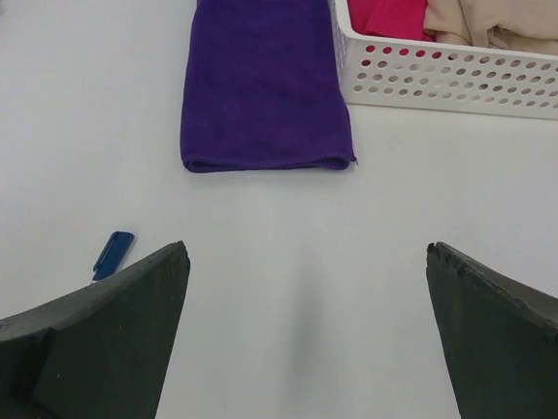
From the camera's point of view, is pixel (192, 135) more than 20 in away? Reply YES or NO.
NO
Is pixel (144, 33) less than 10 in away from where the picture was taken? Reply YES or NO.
NO
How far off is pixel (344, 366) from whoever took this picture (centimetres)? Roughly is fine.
Roughly 28 cm from the viewpoint.
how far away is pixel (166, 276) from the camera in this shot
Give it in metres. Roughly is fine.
Pixel (166, 276) sits about 0.13 m away.
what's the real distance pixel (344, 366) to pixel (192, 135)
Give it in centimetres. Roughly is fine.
Approximately 22 cm.
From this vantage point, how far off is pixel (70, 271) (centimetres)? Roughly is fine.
Approximately 31 cm.
